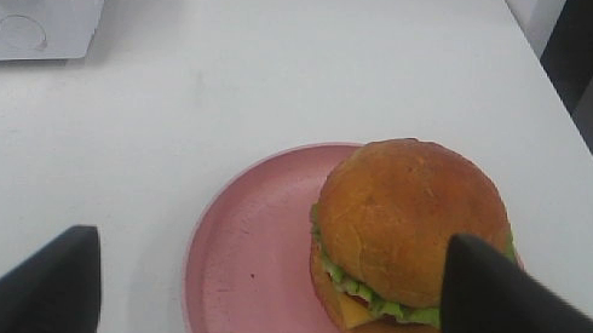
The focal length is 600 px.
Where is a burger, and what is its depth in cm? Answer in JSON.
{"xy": [410, 239], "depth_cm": 30.0}
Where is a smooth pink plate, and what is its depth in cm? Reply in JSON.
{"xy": [255, 332], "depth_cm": 35.8}
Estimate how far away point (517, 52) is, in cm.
55.3
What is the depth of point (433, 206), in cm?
30.6
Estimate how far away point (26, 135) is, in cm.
47.4
